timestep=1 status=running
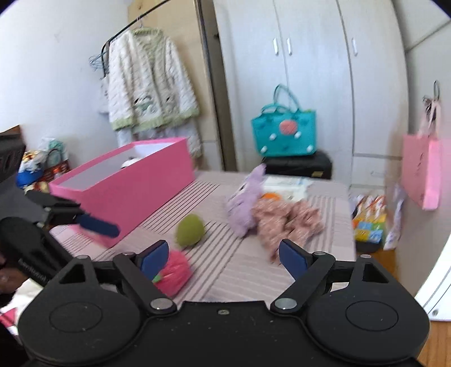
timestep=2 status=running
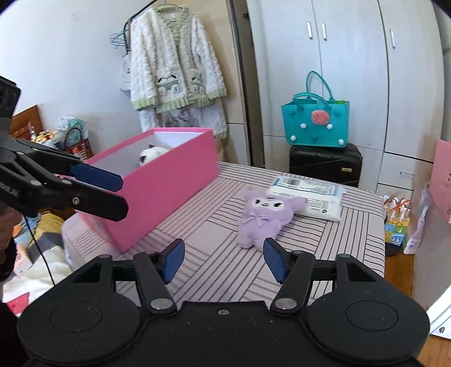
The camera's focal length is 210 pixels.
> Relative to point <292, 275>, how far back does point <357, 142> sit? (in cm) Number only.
82.0
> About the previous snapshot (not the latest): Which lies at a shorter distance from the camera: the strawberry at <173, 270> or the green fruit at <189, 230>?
strawberry
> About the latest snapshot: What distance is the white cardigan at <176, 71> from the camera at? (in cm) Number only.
94.8
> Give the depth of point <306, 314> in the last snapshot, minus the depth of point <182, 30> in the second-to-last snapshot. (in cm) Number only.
-103.5
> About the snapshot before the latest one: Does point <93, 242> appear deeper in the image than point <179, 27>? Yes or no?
no
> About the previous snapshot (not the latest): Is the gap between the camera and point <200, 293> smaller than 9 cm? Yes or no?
no
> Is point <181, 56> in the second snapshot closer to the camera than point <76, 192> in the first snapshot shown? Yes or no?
no
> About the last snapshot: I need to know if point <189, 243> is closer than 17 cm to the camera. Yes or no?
no
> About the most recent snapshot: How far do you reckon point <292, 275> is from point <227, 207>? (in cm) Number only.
29.8
